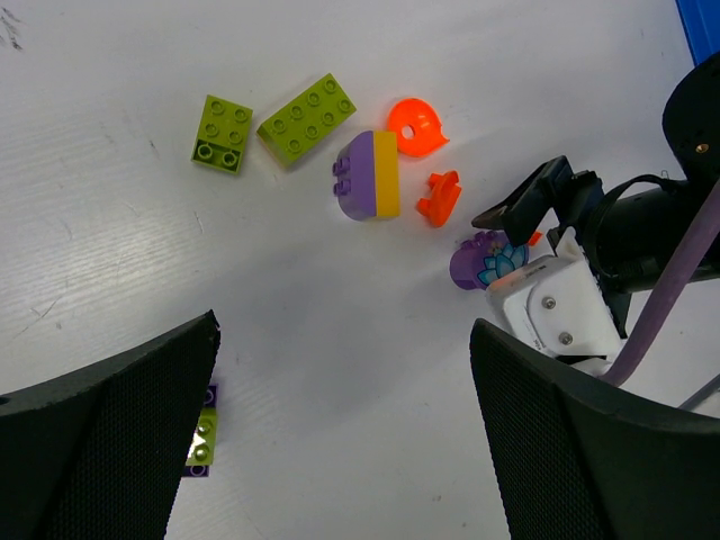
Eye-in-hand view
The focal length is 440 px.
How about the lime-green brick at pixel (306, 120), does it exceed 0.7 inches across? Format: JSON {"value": true}
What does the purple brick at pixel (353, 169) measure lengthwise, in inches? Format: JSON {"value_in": 2.3}
